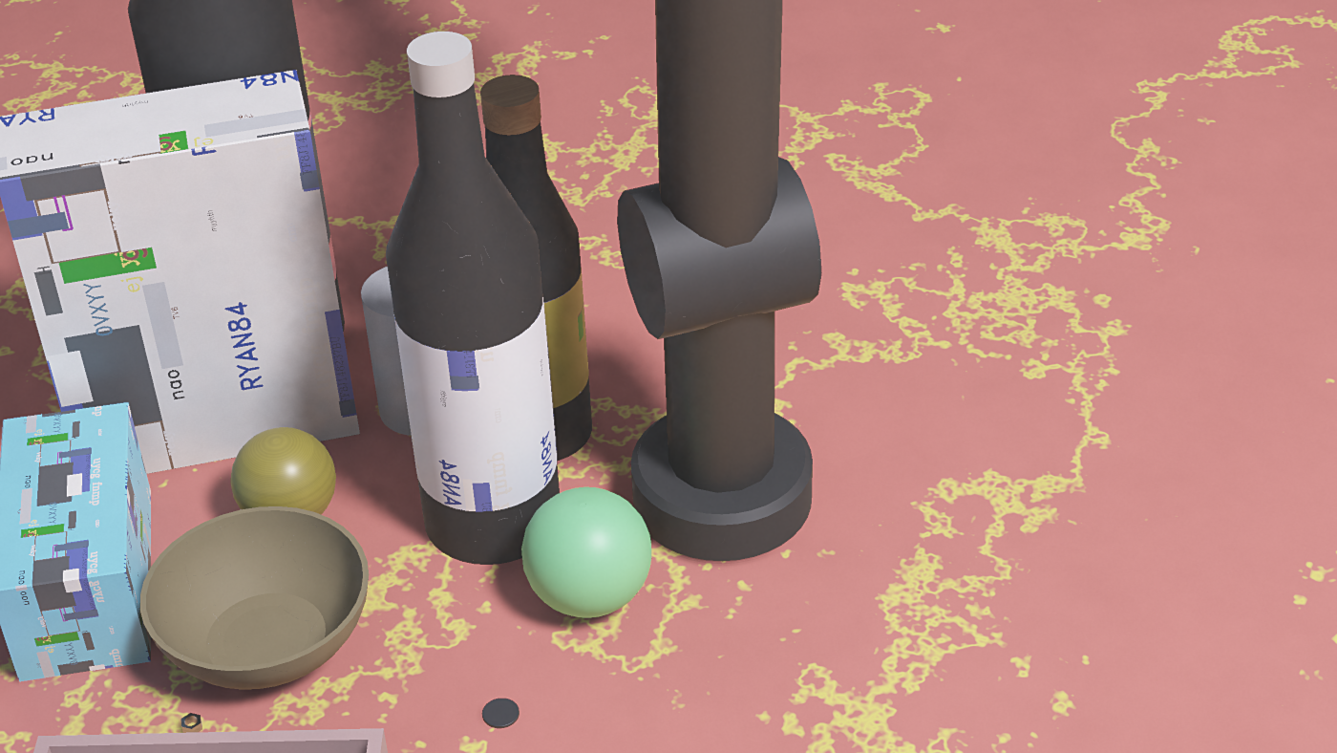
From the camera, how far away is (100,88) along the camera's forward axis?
1.54 meters

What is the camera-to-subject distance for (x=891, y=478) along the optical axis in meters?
1.21

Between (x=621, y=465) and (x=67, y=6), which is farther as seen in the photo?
(x=67, y=6)

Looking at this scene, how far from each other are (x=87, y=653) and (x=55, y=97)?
563mm

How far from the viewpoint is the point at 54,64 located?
156.5cm

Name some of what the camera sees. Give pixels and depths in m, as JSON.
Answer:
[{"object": "coin", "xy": [500, 713], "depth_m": 1.080}, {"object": "box", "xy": [74, 542], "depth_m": 1.089}]

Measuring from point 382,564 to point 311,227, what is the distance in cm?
18.5

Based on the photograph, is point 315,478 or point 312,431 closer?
point 315,478

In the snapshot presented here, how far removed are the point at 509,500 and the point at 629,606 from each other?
85mm

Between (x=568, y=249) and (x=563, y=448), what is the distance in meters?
0.13

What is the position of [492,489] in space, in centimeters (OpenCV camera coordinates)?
(-9.2, 5.9, 112.8)

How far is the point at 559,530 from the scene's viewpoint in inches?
42.99

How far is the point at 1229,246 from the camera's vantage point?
1.36 m

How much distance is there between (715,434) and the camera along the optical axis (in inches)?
44.20

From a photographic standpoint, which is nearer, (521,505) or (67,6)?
(521,505)

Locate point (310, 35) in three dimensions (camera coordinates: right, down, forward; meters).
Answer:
(-0.263, -0.251, 1.585)

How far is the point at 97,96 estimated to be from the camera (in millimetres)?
1530

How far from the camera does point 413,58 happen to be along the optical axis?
991 mm
